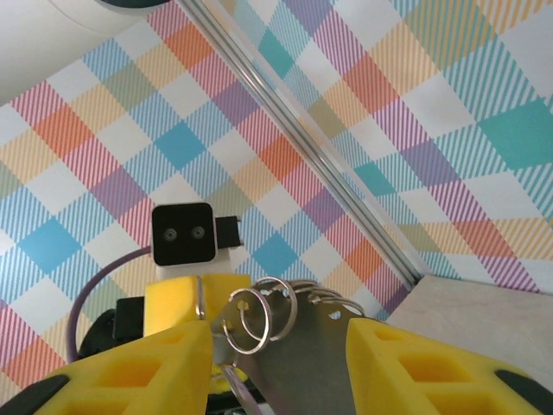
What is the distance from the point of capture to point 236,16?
2.437 ft

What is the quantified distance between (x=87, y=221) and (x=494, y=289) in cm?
85.7

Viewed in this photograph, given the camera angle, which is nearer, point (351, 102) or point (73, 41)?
point (351, 102)

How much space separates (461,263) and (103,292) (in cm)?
77.6

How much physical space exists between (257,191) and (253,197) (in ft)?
0.057

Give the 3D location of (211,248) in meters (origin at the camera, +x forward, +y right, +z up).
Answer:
(0.225, -0.041, -0.026)

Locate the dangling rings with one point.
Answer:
(259, 311)

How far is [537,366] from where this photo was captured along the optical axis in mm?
498

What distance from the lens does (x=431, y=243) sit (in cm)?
76.4

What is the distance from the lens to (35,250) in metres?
0.702

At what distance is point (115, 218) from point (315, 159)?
49.4 cm

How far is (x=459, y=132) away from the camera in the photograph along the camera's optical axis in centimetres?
50.6

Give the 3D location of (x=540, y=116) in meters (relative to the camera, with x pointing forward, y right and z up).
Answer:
(0.402, 0.321, 0.110)

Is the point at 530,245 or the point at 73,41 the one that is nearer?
the point at 530,245

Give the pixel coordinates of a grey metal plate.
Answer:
[346, 372]

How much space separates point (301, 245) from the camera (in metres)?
0.857

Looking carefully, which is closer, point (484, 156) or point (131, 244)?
point (484, 156)

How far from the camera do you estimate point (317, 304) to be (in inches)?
4.80

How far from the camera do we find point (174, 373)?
65mm
